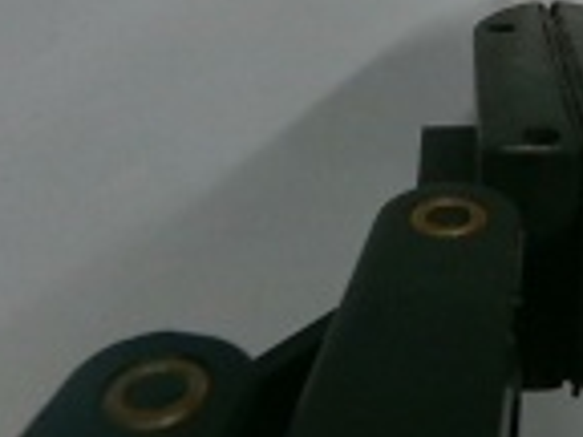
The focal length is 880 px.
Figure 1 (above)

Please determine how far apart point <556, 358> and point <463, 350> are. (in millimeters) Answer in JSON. {"result_mm": 24}
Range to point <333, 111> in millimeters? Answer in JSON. {"result_mm": 105}
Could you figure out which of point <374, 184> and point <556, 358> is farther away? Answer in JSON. {"result": "point <374, 184>"}
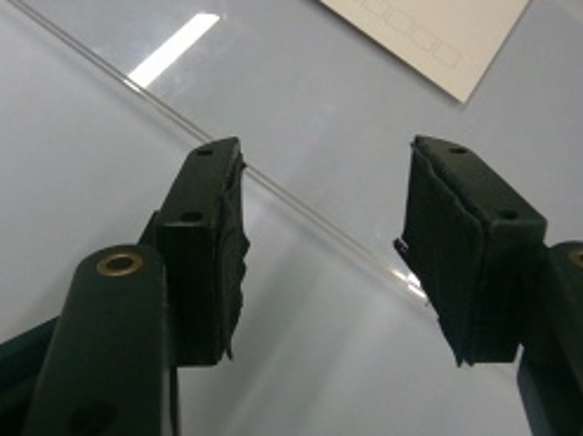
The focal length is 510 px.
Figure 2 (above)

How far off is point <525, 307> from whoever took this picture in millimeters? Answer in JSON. {"result_mm": 81}
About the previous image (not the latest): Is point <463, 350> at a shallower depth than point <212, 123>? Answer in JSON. {"result": true}
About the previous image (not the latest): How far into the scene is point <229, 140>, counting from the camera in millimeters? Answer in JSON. {"result_mm": 105}
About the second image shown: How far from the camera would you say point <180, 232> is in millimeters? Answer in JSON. {"result_mm": 80}
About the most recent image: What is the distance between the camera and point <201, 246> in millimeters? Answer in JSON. {"result_mm": 81}
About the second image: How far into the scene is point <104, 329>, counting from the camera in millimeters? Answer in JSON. {"result_mm": 64}
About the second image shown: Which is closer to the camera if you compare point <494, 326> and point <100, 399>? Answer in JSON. {"result": "point <100, 399>"}
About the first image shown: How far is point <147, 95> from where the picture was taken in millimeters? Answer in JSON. {"result_mm": 106}
